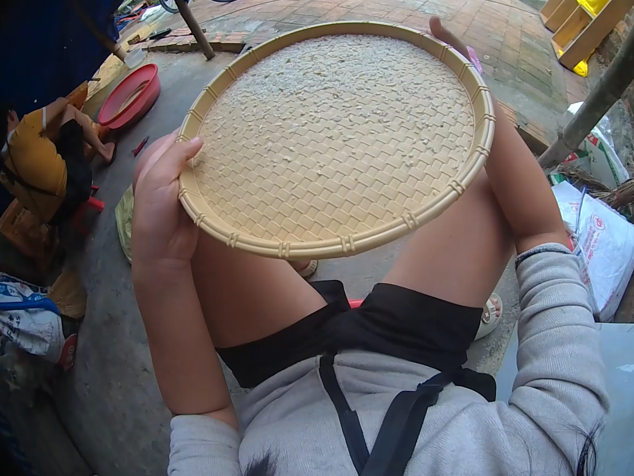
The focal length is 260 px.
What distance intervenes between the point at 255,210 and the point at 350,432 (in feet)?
0.638

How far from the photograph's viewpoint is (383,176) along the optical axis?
162mm

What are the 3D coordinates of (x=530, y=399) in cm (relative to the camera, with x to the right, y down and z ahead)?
(16.5, 13.4, 12.5)

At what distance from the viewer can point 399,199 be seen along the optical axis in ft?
0.507

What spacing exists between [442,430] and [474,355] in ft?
1.878

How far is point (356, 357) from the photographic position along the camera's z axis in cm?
30.1

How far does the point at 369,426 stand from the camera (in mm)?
178

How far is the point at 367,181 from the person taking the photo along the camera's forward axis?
6.40 inches

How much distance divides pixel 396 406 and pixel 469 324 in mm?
209

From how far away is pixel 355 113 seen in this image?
18.5 centimetres

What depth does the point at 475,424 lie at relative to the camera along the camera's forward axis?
5.45 inches

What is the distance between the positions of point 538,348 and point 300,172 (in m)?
0.260

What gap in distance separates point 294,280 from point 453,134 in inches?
11.28

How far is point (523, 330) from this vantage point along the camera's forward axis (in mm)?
200

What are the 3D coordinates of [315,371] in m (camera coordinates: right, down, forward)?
(-0.005, 0.149, 0.266)

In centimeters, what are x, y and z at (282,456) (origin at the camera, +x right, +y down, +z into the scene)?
(-3.6, 18.3, 16.2)

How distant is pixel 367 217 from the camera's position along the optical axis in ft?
0.512
